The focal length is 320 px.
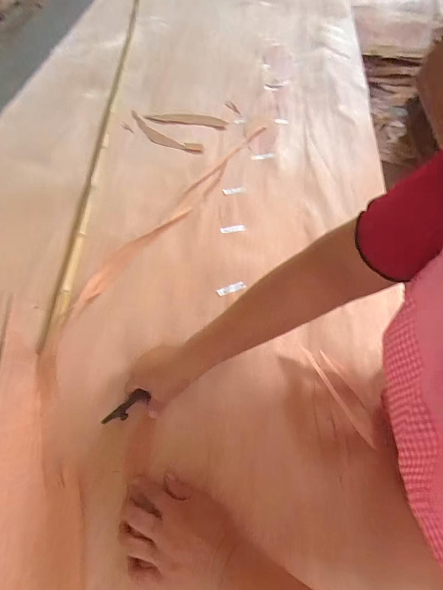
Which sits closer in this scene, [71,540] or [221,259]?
[71,540]

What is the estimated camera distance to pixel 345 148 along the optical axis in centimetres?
73.5

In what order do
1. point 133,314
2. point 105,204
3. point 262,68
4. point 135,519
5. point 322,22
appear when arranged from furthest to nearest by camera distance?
point 322,22, point 262,68, point 105,204, point 133,314, point 135,519

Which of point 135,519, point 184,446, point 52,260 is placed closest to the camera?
point 135,519

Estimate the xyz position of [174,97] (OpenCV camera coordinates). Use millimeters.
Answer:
(-118, -504, 814)

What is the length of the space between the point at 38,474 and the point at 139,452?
12.3cm

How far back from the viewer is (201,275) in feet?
1.84

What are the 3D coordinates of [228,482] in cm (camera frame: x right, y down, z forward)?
(0.9, 23.6, 40.3)

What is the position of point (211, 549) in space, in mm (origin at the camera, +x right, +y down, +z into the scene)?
(-10, 260, 327)

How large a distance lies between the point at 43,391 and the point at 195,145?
0.60 m

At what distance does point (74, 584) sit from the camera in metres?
0.35

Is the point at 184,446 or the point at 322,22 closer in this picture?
the point at 184,446

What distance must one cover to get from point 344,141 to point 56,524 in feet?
2.85

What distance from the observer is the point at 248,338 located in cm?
38.2

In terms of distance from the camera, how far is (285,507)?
0.39 metres

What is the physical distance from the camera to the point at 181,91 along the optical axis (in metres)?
0.86

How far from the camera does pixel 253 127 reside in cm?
78.0

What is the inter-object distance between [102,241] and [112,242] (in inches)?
0.81

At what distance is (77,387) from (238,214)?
0.41m

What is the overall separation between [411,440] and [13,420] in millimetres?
456

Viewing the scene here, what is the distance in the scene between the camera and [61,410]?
0.44 metres

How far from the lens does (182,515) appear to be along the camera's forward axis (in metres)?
0.35
